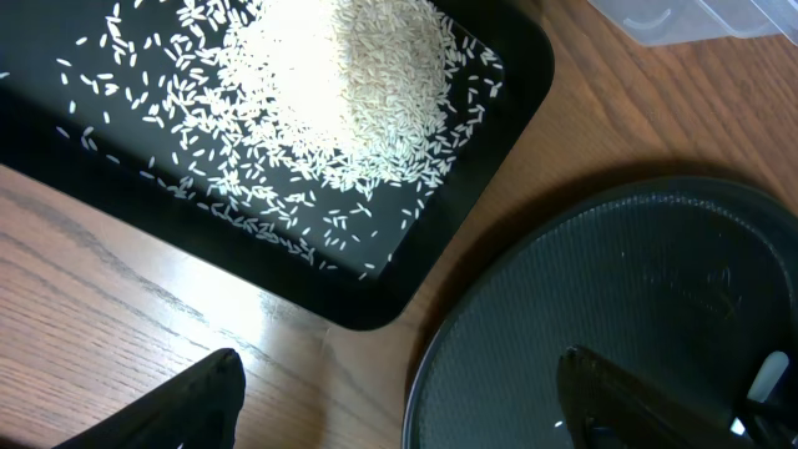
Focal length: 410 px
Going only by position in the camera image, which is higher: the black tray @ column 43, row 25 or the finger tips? The black tray @ column 43, row 25
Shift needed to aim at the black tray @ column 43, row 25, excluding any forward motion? Left 17.5cm, up 7.3cm
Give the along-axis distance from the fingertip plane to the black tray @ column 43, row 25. 14.9cm
